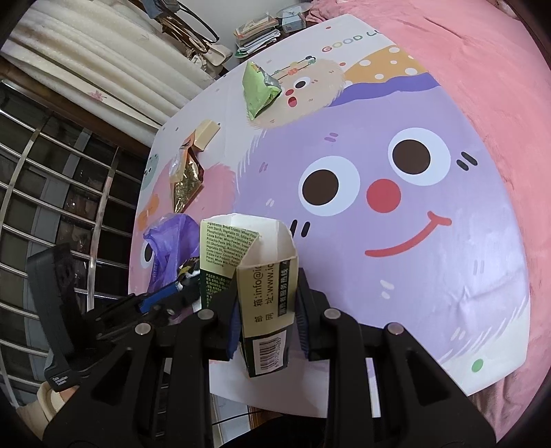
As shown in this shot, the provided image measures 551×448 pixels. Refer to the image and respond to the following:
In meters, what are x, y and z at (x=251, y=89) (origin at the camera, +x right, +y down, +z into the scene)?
(-0.030, -0.212, 0.307)

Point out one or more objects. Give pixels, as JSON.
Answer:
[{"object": "metal window grille", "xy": [51, 190]}, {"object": "pink bedspread", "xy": [499, 103]}]

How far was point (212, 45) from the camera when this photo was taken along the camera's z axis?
0.77 metres

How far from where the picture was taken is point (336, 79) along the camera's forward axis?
247 millimetres

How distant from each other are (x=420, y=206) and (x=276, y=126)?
21.3 cm

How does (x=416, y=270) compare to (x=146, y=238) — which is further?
(x=146, y=238)

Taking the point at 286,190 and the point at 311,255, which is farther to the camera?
the point at 286,190

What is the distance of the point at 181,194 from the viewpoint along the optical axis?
1.107 feet

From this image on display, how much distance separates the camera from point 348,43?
260mm

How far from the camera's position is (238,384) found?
191mm

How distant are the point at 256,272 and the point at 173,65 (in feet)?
3.06

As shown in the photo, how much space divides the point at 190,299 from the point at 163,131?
59.0 centimetres

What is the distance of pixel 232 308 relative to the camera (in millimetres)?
82

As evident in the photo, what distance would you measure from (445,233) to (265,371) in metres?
0.17

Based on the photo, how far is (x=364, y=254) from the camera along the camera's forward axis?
0.559 feet

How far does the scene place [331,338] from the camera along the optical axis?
2.67 inches

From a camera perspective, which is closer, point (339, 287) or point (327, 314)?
point (327, 314)

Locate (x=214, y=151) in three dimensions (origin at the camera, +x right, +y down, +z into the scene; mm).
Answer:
(-97, -113, 349)
